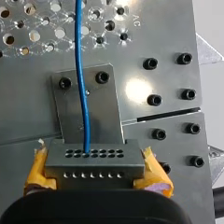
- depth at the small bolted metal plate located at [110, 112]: 230 mm
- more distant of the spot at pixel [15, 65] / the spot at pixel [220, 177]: the spot at pixel [220, 177]
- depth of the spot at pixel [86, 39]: 226 mm
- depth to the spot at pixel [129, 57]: 235 mm
